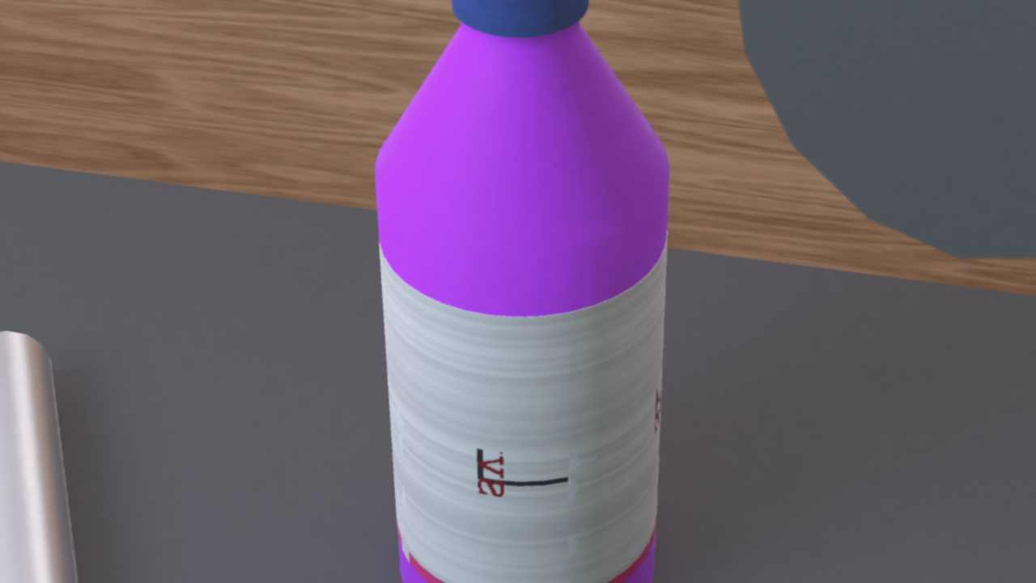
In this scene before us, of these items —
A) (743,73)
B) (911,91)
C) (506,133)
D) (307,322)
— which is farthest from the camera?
(743,73)

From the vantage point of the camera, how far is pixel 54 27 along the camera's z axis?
3.475 ft

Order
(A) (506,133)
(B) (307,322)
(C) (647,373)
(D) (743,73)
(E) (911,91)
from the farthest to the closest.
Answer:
(D) (743,73) → (B) (307,322) → (C) (647,373) → (A) (506,133) → (E) (911,91)

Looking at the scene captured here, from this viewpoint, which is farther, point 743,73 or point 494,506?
point 743,73

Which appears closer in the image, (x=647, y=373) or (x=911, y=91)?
(x=911, y=91)

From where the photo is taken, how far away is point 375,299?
64.8 cm

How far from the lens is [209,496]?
0.576 m

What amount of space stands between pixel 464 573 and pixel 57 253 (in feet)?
0.725

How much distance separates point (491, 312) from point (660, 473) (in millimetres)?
136

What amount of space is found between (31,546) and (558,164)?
17.7cm

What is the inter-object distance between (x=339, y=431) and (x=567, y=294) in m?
0.156

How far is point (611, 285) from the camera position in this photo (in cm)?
46.5

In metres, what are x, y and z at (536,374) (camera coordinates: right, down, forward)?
(0.004, 0.019, 0.472)

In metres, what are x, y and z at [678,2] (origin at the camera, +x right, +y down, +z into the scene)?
(0.075, -0.134, 0.965)

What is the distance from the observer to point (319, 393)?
0.611m

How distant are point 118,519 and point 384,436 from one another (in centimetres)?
7.9

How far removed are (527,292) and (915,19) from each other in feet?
0.743

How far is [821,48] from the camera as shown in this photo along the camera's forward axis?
0.819 feet

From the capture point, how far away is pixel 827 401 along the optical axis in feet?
1.988

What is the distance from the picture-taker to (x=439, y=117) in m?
0.456

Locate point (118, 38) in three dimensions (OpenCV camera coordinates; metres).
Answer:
(-0.203, -0.129, 1.054)

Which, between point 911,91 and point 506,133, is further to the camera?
point 506,133

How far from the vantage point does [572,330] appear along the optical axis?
46.7 cm
